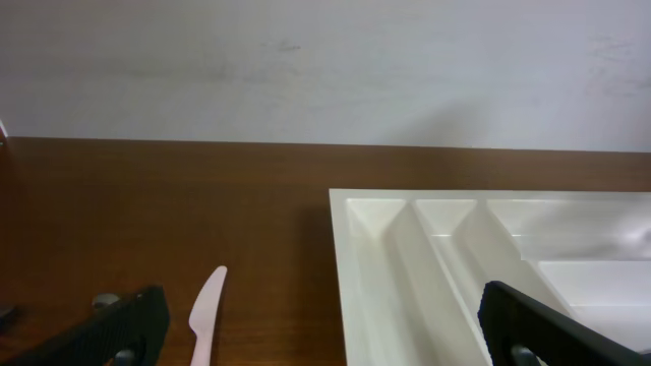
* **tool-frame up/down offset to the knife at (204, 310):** 150 mm down
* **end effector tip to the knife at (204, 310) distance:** 228 mm
